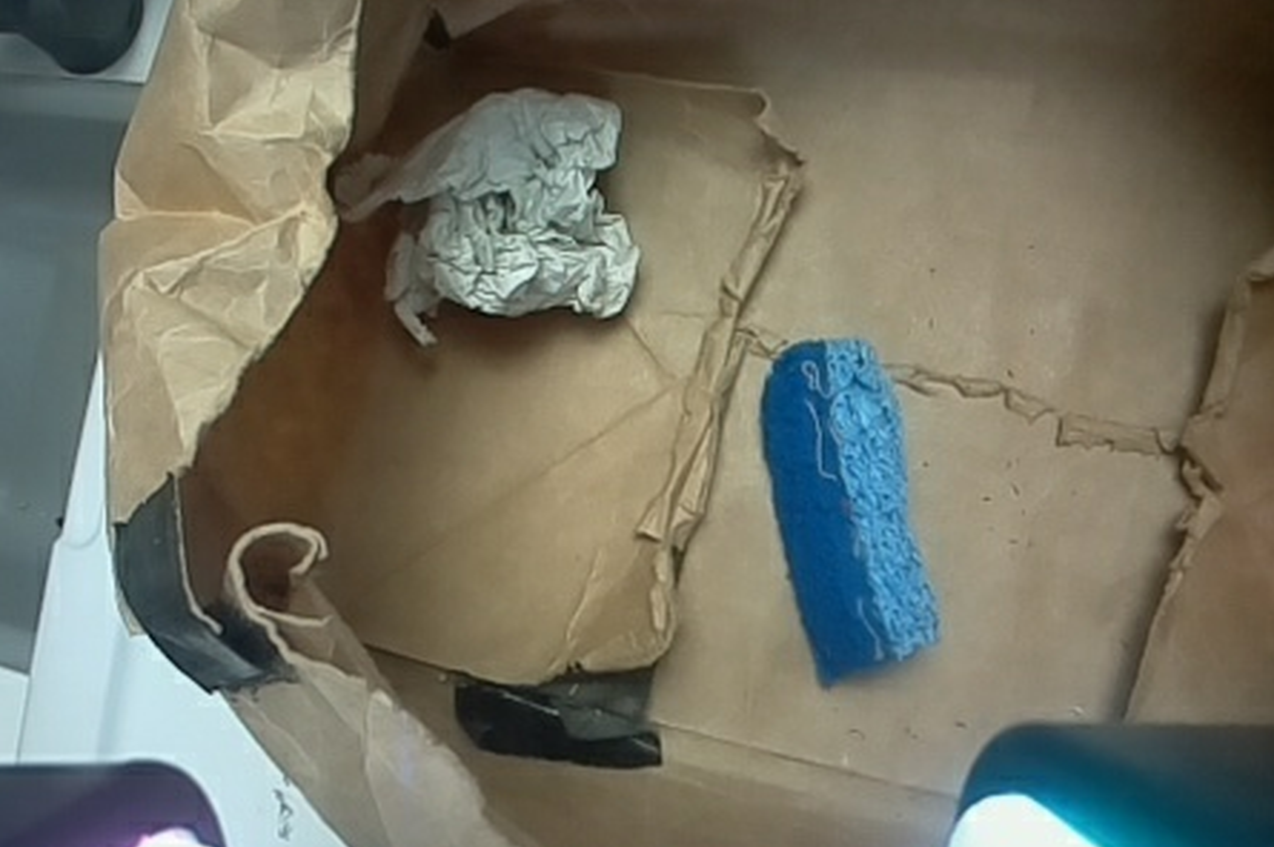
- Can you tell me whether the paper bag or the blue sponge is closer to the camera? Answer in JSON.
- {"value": "paper bag"}
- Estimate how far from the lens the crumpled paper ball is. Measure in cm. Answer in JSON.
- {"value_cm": 21}
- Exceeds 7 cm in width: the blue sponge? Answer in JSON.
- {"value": false}
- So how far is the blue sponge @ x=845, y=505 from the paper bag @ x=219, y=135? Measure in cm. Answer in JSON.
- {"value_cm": 13}
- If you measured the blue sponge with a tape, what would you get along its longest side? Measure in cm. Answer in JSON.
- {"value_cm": 7}
